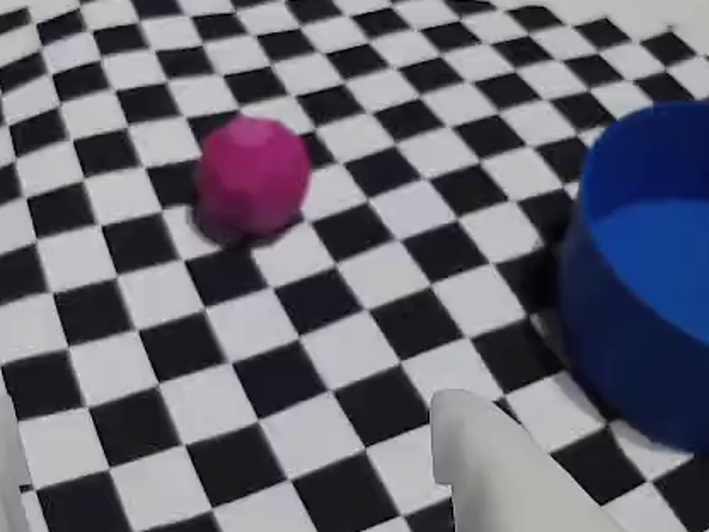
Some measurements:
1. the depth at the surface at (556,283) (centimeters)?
26.4 centimeters
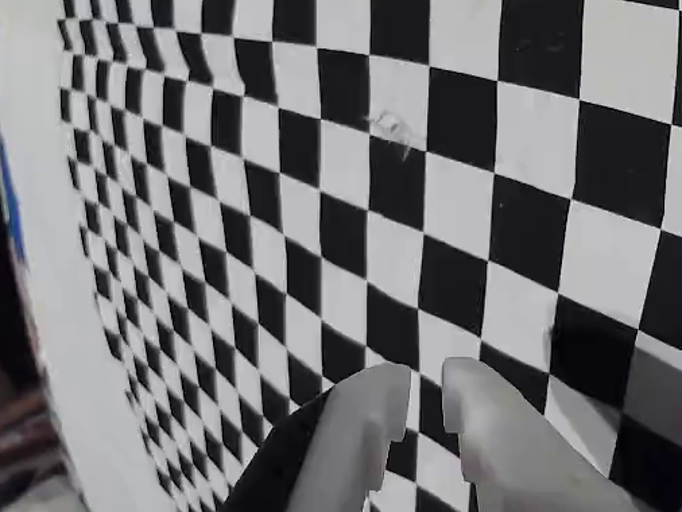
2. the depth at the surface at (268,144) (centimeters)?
21.9 centimeters
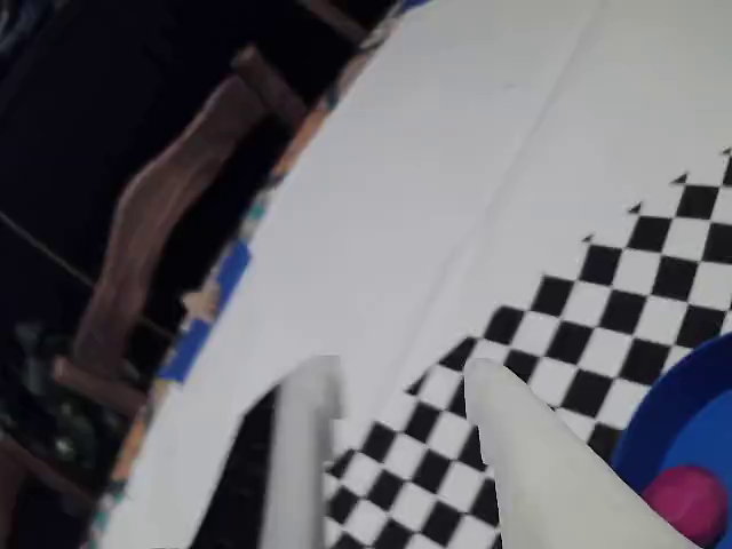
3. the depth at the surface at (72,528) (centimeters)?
84.2 centimeters
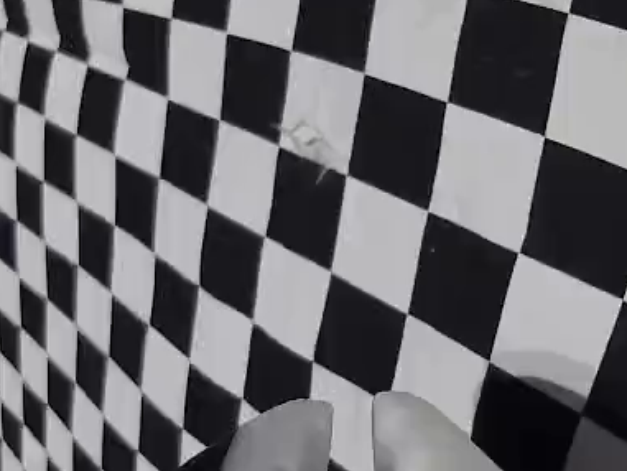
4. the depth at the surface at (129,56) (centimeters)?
21.9 centimeters
